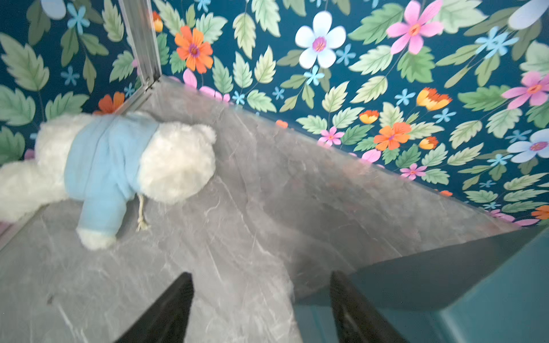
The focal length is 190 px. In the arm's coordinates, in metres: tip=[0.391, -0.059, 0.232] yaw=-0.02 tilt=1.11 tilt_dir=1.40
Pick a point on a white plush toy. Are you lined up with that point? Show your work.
White plush toy: at (105, 157)
Spot straight below the gripper: (221, 304)
Offset right in the image ≈ -0.164 m
Offset up in the image ≈ 0.134 m
Image right, in the arm's axes = (cos(yaw), sin(yaw)) = (cos(-0.02), sin(-0.02)) = (1.000, -0.020)
Image up, in the arm's axes = (-sin(yaw), cos(yaw)) = (0.020, 1.000)
Move = offset right × image right + offset up × image up = -0.164 × (1.000, -0.020) + 0.134 × (0.020, 1.000) = (-0.161, 0.137) m
New position = tip + move = (0.391, -0.059) + (-0.161, 0.137) = (0.230, 0.078) m
Length of the move = √((-0.161)² + 0.137²) = 0.211 m
Lined up (within 0.02 m)? 0.211 ≥ 0.02, so no
